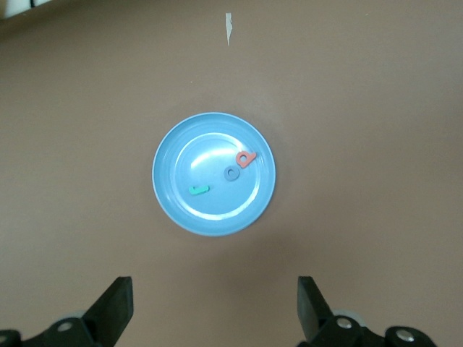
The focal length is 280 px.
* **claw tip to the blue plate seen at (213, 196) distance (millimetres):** 301
